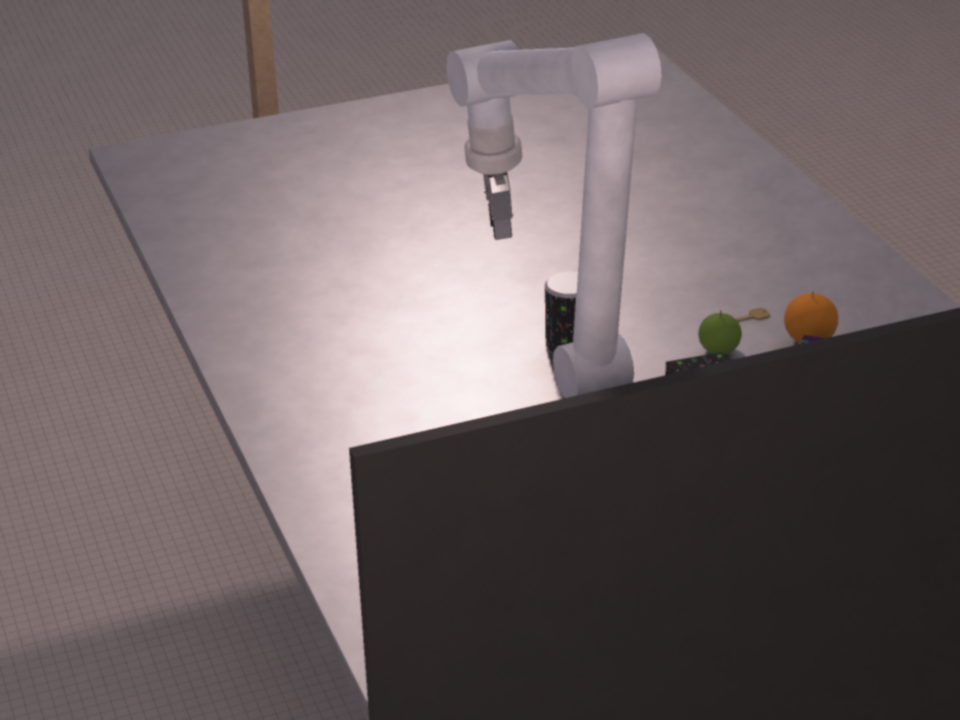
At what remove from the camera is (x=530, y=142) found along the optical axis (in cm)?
368.1

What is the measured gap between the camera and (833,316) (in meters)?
3.022

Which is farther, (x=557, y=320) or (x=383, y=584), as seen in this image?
(x=557, y=320)

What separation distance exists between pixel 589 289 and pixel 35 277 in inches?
108.95

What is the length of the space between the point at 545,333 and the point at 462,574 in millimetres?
841

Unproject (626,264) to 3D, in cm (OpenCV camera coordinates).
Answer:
(23.5, -15.3, 328.6)

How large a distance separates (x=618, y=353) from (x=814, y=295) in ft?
1.542

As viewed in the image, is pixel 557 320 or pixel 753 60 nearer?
pixel 557 320

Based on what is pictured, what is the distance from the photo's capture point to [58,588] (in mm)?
4007

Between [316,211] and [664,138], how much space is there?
658 mm

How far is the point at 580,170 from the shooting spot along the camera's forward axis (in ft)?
11.741

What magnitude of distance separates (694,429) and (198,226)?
1.386 metres

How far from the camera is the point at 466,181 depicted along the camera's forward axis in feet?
11.663

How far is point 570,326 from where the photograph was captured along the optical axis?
3.013m

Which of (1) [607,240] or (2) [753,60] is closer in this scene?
(1) [607,240]

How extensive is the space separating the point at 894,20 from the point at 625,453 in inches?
171.75

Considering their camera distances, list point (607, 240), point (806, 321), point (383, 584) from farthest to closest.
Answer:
point (806, 321) → point (607, 240) → point (383, 584)

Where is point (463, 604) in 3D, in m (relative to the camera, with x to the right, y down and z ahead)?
(-0.018, 0.273, 2.294)

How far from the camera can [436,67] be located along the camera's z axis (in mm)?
6120

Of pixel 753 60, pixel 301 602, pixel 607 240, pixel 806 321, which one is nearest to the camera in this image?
pixel 607 240

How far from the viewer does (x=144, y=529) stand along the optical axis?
416.5 centimetres

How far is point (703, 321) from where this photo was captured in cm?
302.9

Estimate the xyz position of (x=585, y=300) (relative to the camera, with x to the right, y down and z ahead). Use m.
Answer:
(0.135, -0.076, 2.627)
